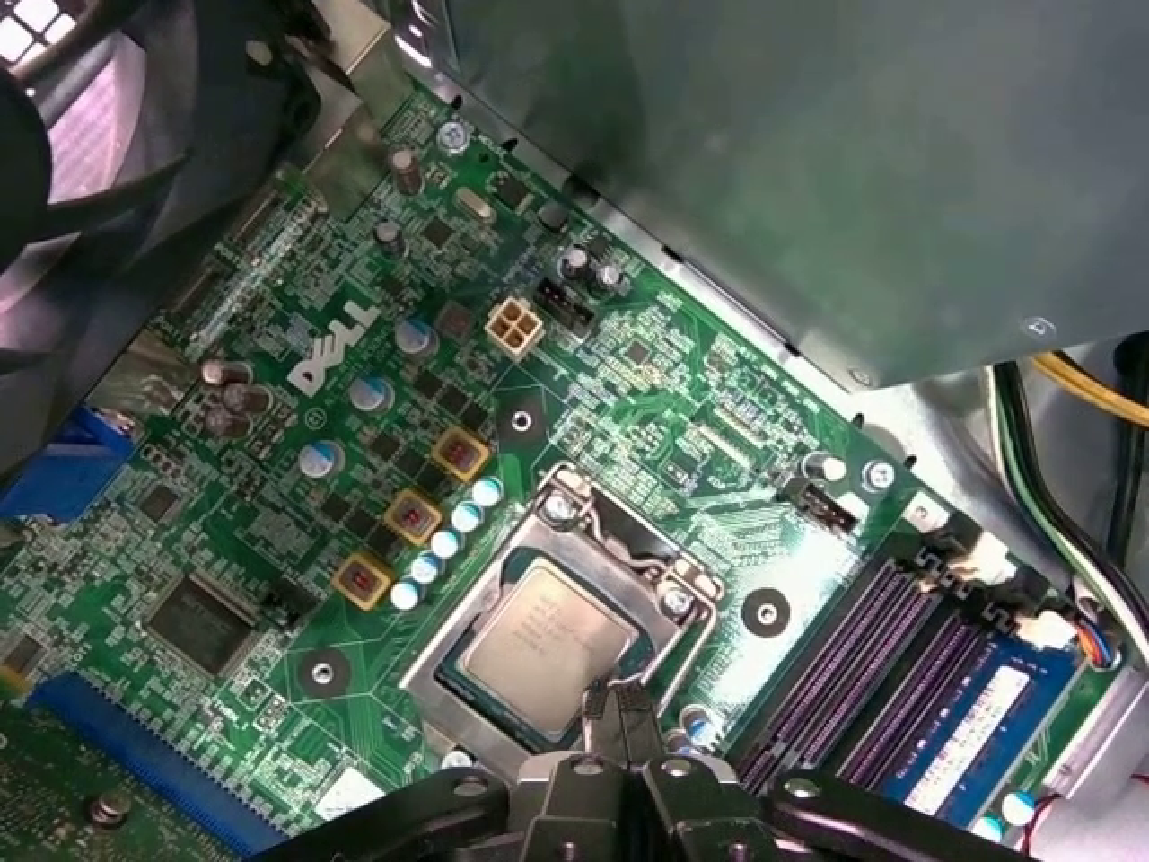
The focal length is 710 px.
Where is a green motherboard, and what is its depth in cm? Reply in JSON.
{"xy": [636, 390], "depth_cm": 17.3}
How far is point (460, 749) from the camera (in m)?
0.17
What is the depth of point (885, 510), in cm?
17.5
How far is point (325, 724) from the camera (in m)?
0.17
